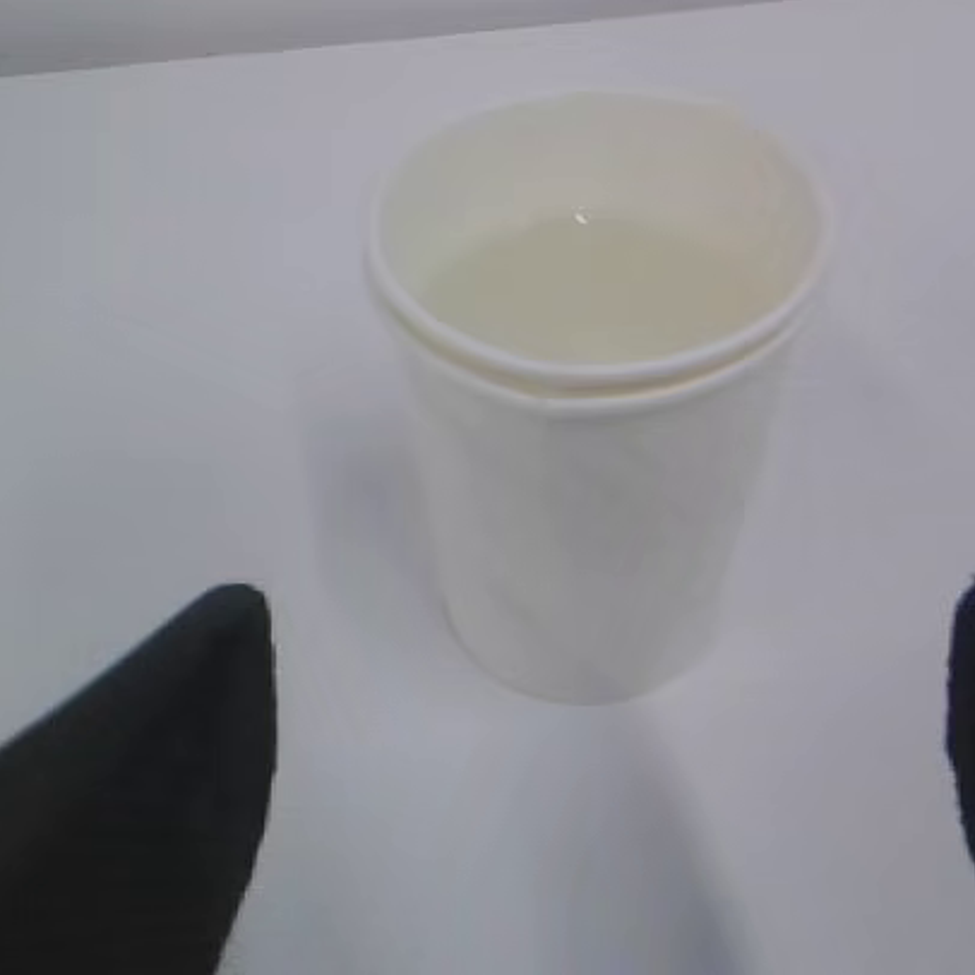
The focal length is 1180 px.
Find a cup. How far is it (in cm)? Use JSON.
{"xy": [587, 476], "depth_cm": 15.4}
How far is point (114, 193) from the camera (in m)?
0.33
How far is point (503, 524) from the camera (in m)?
0.17
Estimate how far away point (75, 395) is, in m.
0.26
